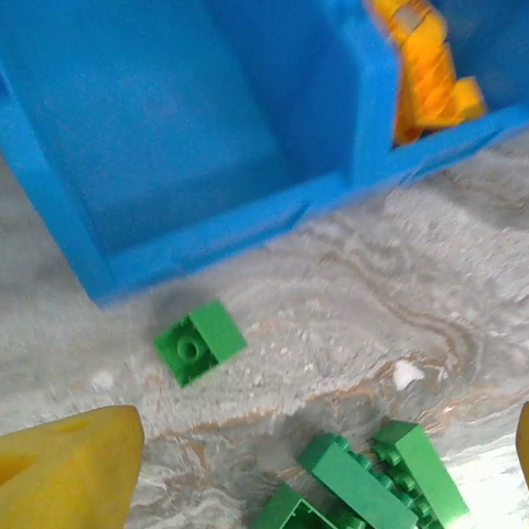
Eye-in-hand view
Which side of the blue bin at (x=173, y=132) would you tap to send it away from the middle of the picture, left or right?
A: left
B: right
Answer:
B
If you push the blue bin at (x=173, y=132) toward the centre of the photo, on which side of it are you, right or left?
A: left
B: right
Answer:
A
